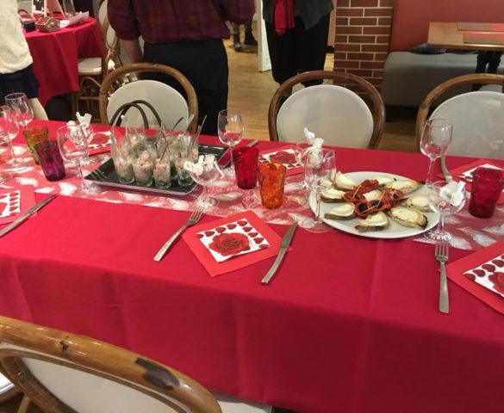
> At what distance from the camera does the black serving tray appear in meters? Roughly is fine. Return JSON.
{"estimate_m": 1.9}
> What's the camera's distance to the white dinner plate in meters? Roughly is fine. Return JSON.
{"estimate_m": 1.7}
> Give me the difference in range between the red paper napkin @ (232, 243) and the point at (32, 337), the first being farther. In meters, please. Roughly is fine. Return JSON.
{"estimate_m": 0.4}
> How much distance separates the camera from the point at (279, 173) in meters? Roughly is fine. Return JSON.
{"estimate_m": 1.8}
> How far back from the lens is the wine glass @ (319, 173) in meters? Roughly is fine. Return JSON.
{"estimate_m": 1.9}
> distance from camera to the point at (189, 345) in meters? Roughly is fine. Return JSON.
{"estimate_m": 1.7}
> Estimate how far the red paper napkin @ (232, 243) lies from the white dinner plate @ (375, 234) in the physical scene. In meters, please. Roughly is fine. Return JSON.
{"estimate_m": 0.3}
